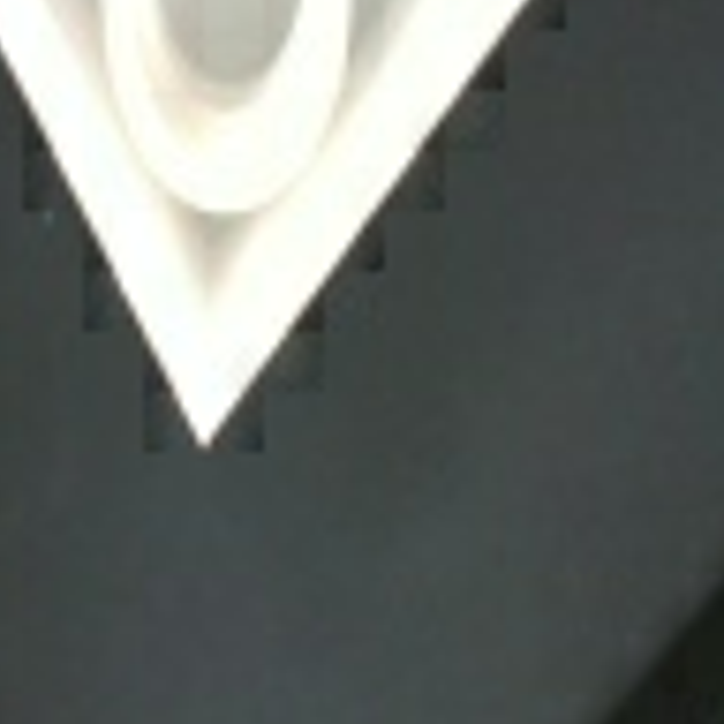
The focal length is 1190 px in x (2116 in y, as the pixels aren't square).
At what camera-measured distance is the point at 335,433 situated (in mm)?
198

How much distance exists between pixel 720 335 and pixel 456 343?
4.4 cm

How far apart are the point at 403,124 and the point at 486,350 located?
0.044m

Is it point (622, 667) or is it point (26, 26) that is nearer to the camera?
point (26, 26)

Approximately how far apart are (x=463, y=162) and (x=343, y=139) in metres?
0.037

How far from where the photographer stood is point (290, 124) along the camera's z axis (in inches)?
6.20

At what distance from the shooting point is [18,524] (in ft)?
0.641

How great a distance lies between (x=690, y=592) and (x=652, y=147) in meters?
0.045

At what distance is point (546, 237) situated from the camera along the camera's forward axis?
196 millimetres

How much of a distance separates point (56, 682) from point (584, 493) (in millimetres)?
92

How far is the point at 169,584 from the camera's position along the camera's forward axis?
0.657 feet

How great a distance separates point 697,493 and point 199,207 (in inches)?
3.59

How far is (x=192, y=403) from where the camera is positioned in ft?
0.536

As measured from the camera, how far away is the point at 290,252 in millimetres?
160

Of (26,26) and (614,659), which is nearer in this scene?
(26,26)

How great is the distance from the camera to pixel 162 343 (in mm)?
162

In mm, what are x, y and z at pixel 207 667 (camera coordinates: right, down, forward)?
(-27, 30, 204)

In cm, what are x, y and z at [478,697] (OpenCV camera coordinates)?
(2.0, 3.3, 21.0)

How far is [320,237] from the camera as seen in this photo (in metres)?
0.160

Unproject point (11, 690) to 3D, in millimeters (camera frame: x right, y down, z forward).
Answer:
(-60, 32, 201)
